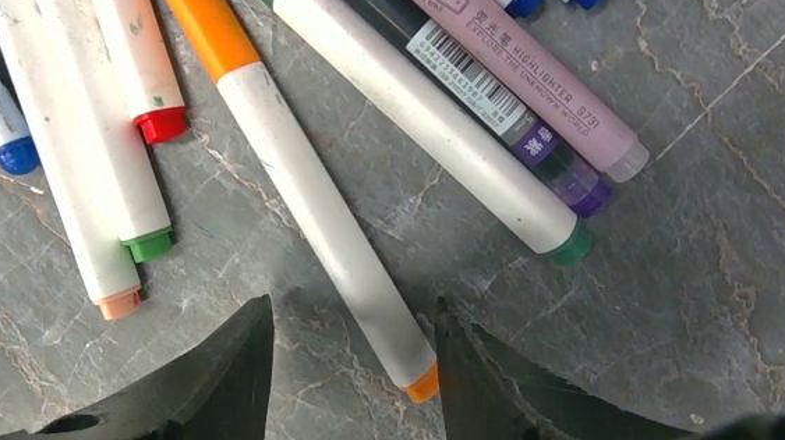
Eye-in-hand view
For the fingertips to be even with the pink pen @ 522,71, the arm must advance 0.031 metres.
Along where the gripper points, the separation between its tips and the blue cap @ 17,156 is 0.030 metres.
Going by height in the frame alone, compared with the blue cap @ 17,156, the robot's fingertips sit lower.
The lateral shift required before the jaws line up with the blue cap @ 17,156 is 0.084 metres left.
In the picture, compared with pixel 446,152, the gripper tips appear lower.
